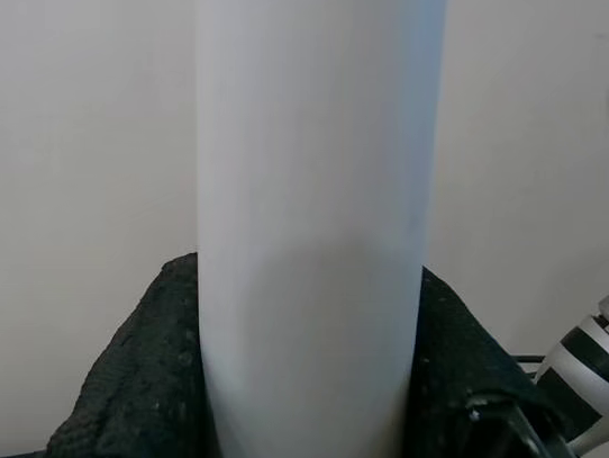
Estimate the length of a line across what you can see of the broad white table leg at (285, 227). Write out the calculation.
Physical size ~ 3.1 cm
Edges: (198, 227), (425, 227)
Apparent size = 425 - 198 = 227 px
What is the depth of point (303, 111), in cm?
5.5
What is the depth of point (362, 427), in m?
0.061
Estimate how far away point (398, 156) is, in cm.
5.8
